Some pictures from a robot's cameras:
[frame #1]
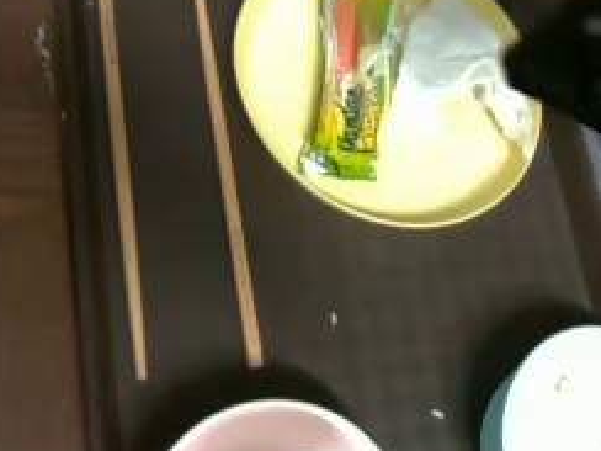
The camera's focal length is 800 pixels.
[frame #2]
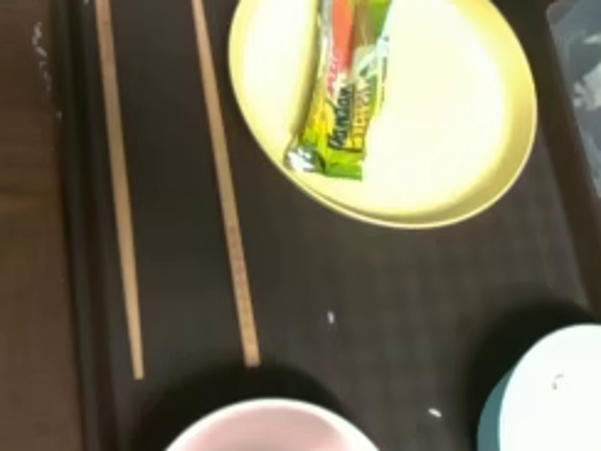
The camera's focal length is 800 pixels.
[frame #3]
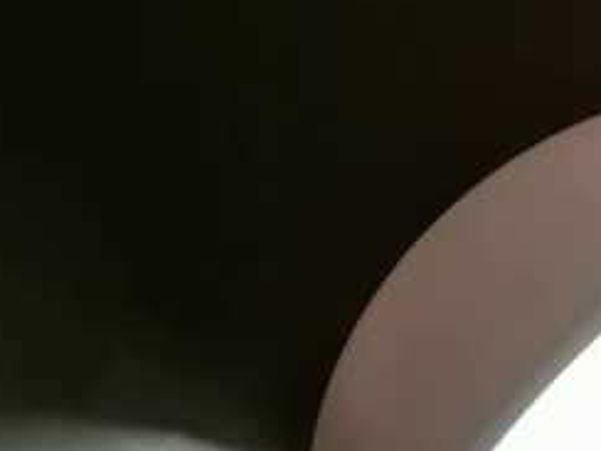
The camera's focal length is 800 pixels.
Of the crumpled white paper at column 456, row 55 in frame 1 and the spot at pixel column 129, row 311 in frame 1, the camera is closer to the spot at pixel column 129, row 311 in frame 1.
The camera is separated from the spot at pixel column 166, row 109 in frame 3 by 8.7 centimetres.
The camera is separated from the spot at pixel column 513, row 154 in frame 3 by 10.1 centimetres.
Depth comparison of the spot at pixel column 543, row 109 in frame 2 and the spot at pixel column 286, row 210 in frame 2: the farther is the spot at pixel column 543, row 109 in frame 2.
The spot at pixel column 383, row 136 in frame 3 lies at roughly 9.5 centimetres from the camera.
